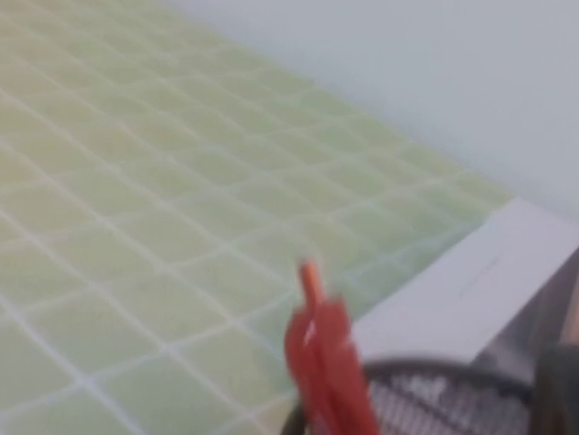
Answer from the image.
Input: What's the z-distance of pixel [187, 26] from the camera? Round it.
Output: Approximately 74 centimetres.
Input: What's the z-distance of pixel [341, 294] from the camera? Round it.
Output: Approximately 42 centimetres.
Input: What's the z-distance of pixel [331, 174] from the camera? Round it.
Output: Approximately 54 centimetres.
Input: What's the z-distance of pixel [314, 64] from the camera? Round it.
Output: Approximately 69 centimetres.
